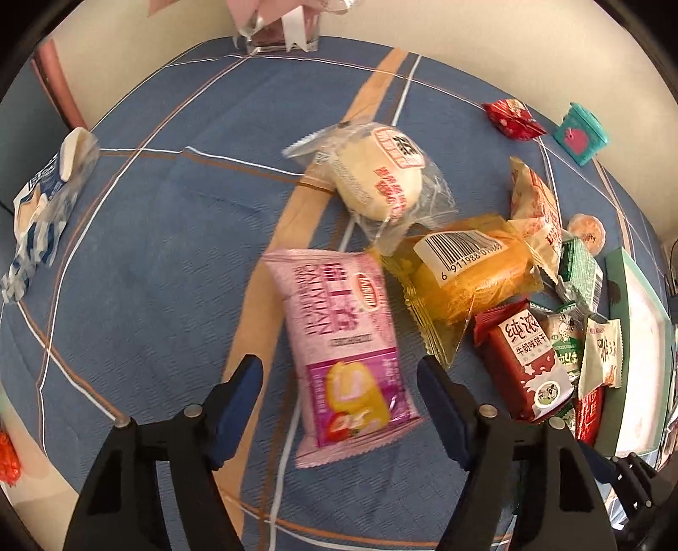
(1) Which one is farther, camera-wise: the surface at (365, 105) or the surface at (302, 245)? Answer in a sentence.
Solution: It would be the surface at (365, 105).
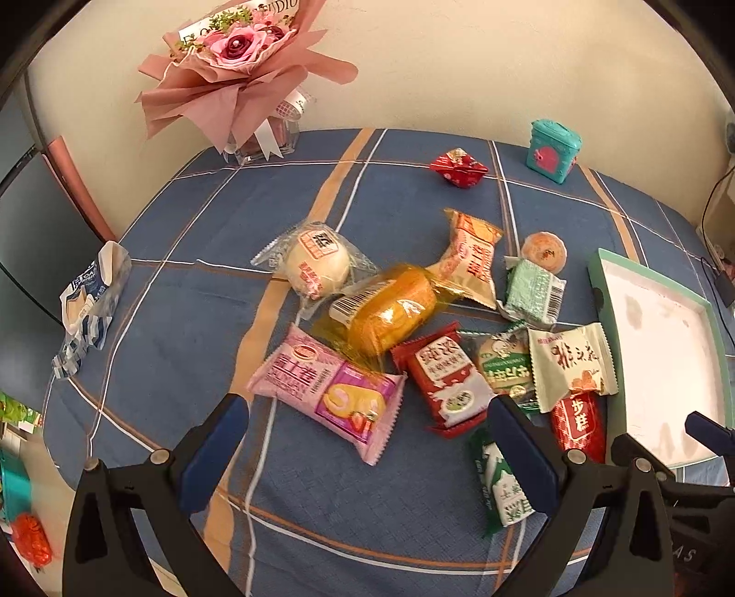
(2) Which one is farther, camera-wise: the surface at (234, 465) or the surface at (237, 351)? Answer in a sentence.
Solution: It would be the surface at (237, 351).
